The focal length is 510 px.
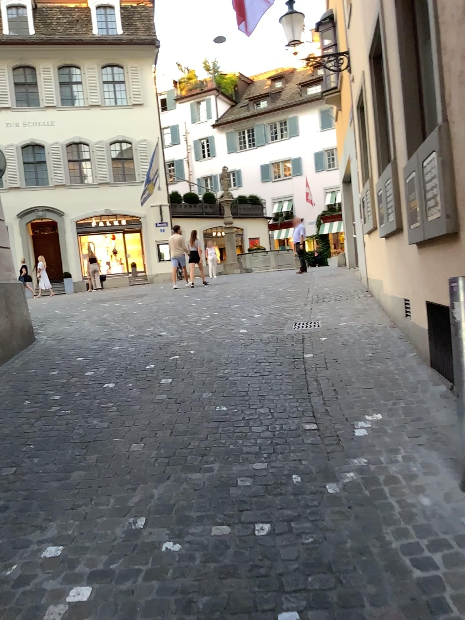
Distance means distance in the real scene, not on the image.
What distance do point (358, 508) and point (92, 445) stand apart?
1.90 m

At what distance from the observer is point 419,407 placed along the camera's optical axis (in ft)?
12.2

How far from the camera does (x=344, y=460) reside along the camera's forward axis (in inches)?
121

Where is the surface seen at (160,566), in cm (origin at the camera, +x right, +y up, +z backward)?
(-31, -113, -221)

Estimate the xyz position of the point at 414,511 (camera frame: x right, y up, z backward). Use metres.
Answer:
(0.88, -1.00, -2.47)

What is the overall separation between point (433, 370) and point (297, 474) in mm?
2158

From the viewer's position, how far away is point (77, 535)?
2504 mm

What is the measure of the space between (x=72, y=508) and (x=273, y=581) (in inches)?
48.6

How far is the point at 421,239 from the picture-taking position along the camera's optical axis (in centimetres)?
409

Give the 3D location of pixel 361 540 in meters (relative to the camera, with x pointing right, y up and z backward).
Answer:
(0.58, -1.06, -2.29)

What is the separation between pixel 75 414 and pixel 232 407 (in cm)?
130

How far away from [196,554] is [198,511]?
358 millimetres

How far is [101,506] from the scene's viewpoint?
2.76m

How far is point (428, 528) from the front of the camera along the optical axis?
2.33 metres

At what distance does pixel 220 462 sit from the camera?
10.4 ft

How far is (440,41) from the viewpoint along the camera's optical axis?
3.25 meters

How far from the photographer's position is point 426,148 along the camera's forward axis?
3.68m

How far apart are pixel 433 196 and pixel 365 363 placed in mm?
1838
